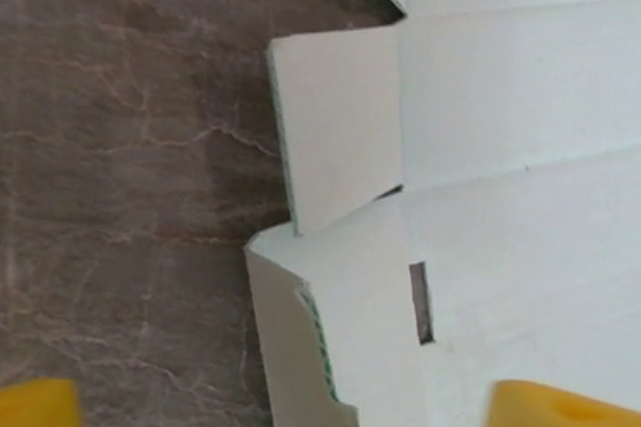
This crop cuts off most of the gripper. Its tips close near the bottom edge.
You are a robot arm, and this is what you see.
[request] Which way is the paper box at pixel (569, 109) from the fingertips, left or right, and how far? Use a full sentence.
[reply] Taken left-right from the claw, the paper box at pixel (569, 109) is located 7.6 cm to the right.
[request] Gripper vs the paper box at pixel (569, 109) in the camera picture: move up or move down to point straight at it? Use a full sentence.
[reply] In the wrist camera frame, the gripper points at the paper box at pixel (569, 109) by going up.
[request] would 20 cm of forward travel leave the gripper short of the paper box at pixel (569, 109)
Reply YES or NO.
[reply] NO
